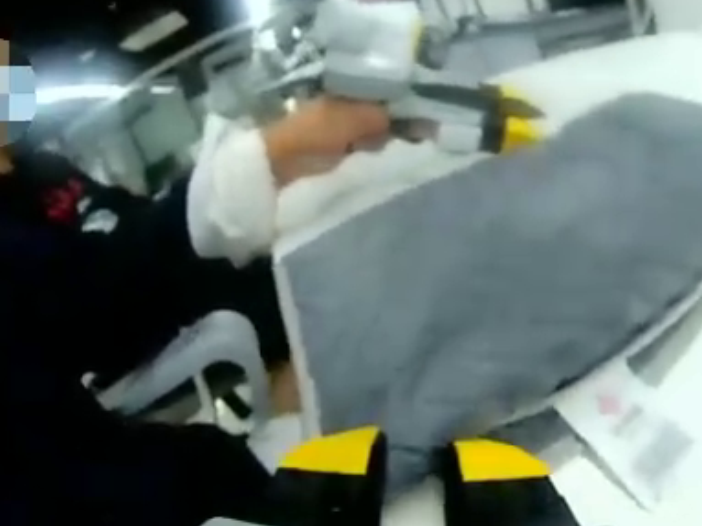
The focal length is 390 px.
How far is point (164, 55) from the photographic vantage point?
167.87 inches

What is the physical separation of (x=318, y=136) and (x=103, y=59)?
5551 mm

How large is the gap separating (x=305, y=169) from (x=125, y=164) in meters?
5.19

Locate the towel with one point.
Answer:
(525, 259)

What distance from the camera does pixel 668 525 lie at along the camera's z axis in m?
0.06

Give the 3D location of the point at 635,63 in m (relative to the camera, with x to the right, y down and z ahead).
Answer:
(0.463, -0.341, 0.456)

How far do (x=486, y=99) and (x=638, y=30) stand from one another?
8.774 ft

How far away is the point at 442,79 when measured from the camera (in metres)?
0.30

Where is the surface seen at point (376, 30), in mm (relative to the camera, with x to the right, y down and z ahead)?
(13, -159, 231)

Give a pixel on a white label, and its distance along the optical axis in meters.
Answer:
(625, 433), 0.092 meters

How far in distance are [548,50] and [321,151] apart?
218.1 centimetres

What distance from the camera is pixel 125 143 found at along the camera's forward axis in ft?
14.11

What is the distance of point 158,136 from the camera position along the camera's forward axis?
4.38m

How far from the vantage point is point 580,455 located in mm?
95

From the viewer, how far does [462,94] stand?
0.28m

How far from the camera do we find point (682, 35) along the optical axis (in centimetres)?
59.0

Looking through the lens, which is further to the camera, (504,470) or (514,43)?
(514,43)

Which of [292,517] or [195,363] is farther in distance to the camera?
[195,363]
